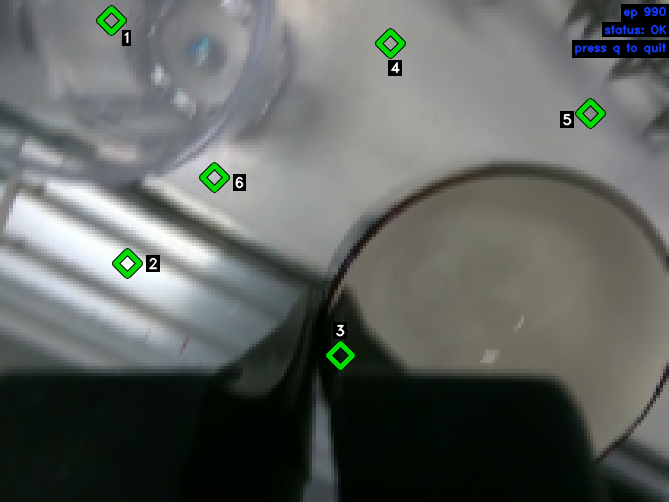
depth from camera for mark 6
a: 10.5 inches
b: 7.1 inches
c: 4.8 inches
b
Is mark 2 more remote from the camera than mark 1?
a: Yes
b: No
a
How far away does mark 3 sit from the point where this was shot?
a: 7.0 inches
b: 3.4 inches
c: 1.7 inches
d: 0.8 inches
b
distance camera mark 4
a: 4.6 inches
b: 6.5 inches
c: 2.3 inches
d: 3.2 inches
b
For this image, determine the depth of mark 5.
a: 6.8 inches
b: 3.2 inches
a
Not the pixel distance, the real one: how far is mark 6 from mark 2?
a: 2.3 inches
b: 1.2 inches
a
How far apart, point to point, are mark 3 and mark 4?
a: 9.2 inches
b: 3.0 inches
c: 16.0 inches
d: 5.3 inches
d
